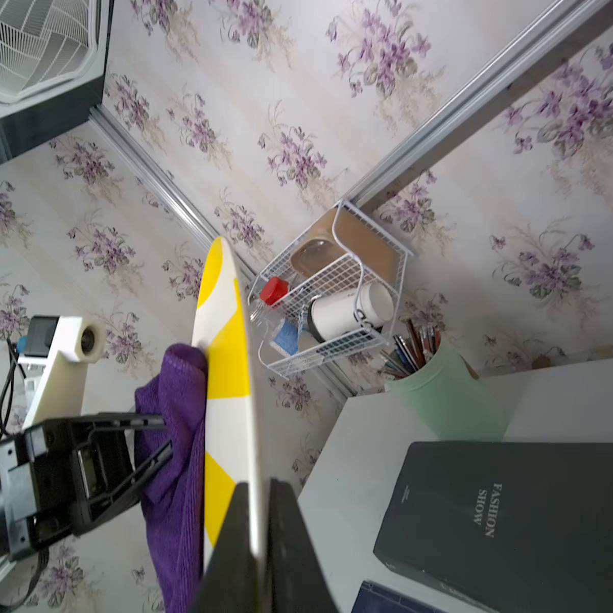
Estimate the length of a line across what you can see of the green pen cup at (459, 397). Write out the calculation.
Physical span: about 10.0 cm
Opposite edges: (426, 425), (480, 381)
Apparent span = sqrt((480 - 426)^2 + (425 - 381)^2) = 70 px
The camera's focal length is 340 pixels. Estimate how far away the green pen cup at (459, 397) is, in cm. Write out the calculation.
Depth = focal length * physical span / apparent span = 340 * 10.0 / 70 = 48.6 cm
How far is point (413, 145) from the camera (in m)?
0.468
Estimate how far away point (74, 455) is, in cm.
22.4
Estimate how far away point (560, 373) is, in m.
0.511
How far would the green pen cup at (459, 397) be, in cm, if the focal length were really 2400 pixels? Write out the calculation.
Depth = focal length * physical span / apparent span = 2400 * 10.0 / 70 = 342.9 cm
